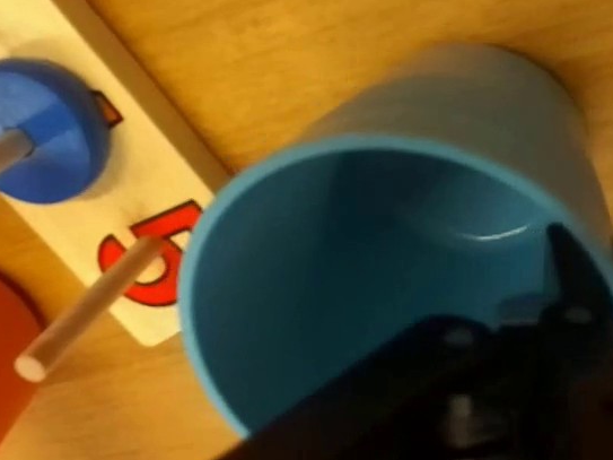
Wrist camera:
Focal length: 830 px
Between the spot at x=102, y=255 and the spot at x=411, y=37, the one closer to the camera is the spot at x=411, y=37.
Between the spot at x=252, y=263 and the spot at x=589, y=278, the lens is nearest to the spot at x=589, y=278.
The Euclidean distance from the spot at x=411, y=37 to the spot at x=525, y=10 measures 0.029 m.
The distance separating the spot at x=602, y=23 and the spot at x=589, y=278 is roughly 0.076 m.
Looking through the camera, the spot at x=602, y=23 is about 0.182 m away.
